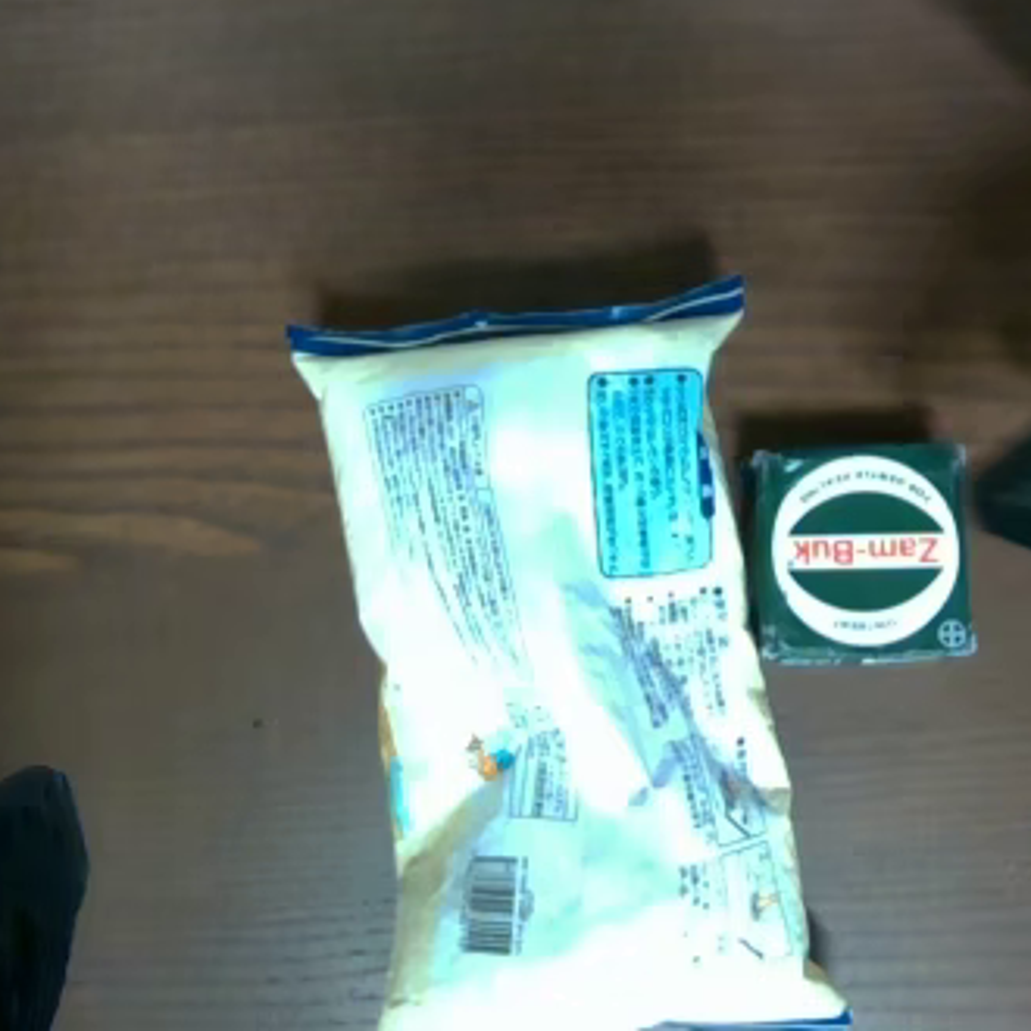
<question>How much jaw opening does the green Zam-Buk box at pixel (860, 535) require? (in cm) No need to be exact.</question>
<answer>About 6 cm.</answer>
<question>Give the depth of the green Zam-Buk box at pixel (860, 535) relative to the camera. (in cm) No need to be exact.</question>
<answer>About 30 cm.</answer>
